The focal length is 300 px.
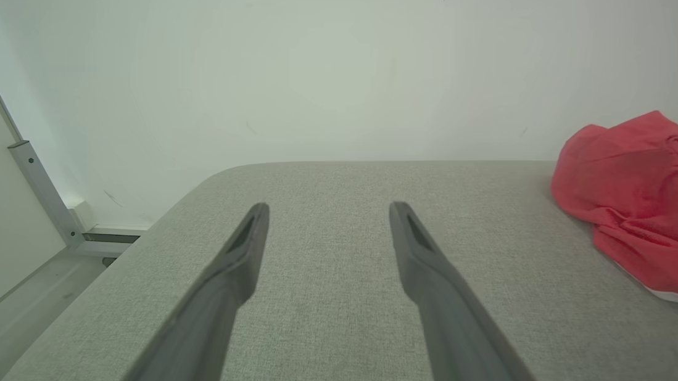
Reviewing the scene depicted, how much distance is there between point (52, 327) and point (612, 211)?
53.2cm

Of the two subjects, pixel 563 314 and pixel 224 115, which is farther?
pixel 224 115

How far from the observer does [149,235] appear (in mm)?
365

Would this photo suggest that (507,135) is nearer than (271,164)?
No

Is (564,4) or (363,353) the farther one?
(564,4)

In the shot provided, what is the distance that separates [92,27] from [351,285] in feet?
2.530

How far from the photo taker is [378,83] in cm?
60.7

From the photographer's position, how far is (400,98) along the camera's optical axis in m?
0.615

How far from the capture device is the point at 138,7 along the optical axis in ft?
1.910

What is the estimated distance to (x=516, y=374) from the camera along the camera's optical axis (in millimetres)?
59

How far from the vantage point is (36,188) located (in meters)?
0.672

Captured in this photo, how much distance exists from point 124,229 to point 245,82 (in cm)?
58.3

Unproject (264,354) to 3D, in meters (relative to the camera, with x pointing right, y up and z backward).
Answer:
(-0.055, -0.121, -0.211)

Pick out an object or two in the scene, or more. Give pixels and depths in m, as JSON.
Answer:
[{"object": "garment", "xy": [646, 197], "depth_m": 0.263}]

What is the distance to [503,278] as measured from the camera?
0.253 metres

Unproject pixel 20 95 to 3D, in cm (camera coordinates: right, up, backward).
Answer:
(-76.3, 23.0, -65.5)

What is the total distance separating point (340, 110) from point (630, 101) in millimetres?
559

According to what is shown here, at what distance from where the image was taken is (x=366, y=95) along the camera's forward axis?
61.9cm
